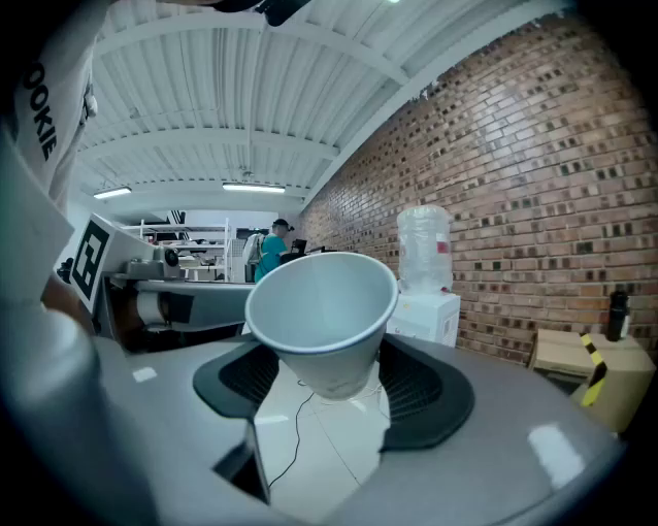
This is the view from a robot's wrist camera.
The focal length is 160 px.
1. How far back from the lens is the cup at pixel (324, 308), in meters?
0.099 m
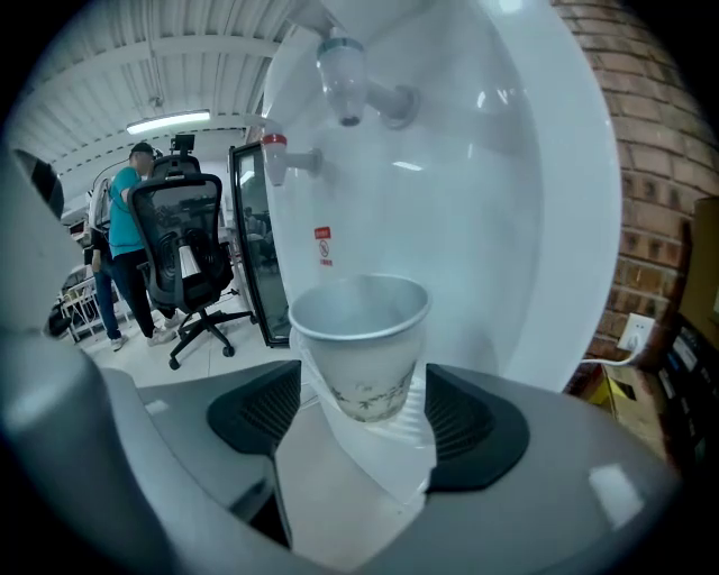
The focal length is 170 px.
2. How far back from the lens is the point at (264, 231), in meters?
0.688 m
